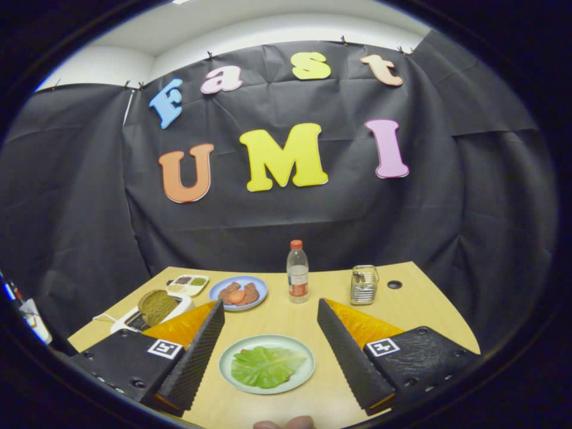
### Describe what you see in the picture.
Your two gripper jaws reach over a light wooden table holding plates of food, a bottle and a metal container, with colourful letters spelling "Fast UMI" on a black cloth behind.

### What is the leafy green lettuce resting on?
The lettuce is on a pale green plate.

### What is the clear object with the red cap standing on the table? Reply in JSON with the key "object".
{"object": "bottle"}

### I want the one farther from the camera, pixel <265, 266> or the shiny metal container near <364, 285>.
Pixel <265, 266>.

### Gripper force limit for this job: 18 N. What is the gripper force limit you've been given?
18 N

